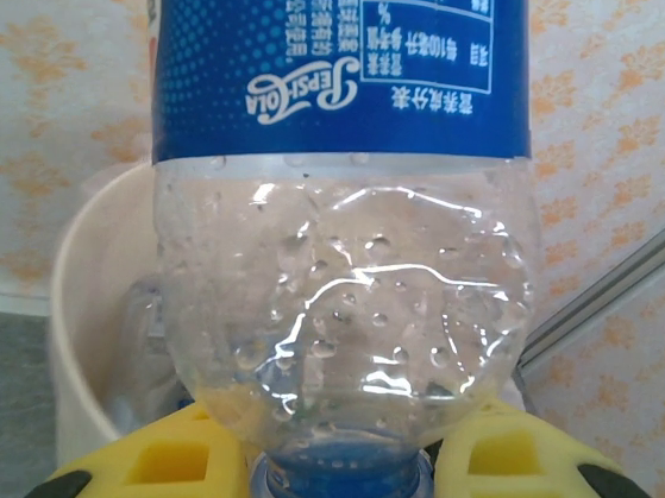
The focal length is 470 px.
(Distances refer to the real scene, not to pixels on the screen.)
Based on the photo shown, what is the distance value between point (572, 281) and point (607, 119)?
31.0 cm

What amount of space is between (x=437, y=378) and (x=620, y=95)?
0.519m

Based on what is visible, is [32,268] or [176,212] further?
[32,268]

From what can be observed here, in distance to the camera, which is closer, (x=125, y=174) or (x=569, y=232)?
(x=125, y=174)

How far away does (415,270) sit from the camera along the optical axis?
0.069 meters

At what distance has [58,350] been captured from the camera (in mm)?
201

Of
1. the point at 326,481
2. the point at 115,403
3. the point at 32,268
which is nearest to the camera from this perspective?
the point at 326,481

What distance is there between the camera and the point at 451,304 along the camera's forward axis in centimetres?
7.1

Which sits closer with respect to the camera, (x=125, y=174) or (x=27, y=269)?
(x=125, y=174)

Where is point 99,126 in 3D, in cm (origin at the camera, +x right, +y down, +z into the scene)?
(-19.9, -10.5, 40.0)

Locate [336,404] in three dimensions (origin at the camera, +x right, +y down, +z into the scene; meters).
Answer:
(0.001, 0.021, 0.063)

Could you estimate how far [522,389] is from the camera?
0.802 m

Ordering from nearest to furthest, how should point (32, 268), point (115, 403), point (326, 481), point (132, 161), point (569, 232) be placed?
point (326, 481) < point (115, 403) < point (132, 161) < point (32, 268) < point (569, 232)

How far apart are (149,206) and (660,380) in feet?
2.333

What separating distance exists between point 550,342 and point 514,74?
829 mm

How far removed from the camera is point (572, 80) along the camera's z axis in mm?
444

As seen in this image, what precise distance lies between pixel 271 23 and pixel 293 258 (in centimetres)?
3.3

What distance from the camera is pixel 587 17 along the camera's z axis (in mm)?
398

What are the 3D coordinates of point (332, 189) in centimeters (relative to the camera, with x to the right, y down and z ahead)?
(0.0, -0.9, 6.8)

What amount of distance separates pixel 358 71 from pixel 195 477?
64mm

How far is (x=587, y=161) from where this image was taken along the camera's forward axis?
1.737 ft

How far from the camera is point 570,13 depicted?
15.44 inches

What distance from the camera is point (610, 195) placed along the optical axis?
0.582 metres
